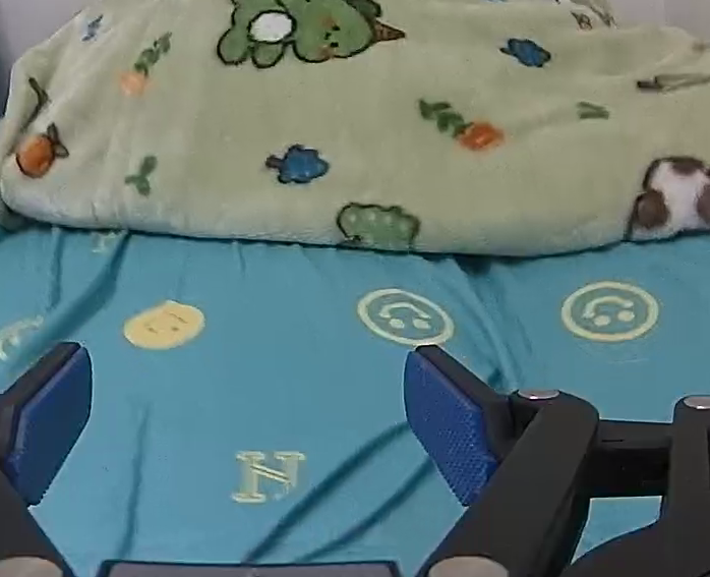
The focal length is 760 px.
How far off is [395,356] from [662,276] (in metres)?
0.21

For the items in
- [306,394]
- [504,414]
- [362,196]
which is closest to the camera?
[504,414]

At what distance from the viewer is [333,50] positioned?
73.6cm

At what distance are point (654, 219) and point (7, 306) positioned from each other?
56.4 centimetres

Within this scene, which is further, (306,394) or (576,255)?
(576,255)

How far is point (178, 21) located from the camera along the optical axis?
780mm

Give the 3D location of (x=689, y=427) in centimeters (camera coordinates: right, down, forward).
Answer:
(4.3, 1.9, 8.9)

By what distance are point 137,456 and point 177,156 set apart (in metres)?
0.35

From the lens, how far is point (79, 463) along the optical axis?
451mm

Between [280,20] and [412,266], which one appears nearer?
[412,266]

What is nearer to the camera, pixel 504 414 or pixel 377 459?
pixel 504 414

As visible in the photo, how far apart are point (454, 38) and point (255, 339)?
39.4cm

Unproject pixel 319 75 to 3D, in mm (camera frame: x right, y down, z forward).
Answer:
(-33, -206, 721)

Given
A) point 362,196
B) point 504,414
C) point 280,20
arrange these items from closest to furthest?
point 504,414 < point 362,196 < point 280,20

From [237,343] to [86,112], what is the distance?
1.175 ft

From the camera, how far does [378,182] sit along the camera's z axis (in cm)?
65.6

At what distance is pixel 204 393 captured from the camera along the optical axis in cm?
50.4

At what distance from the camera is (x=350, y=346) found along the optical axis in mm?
540

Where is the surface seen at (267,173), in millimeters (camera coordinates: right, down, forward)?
(-80, -105, 686)

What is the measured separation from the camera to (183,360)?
54.1 cm

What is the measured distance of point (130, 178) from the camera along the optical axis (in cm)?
71.4

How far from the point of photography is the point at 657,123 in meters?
0.62
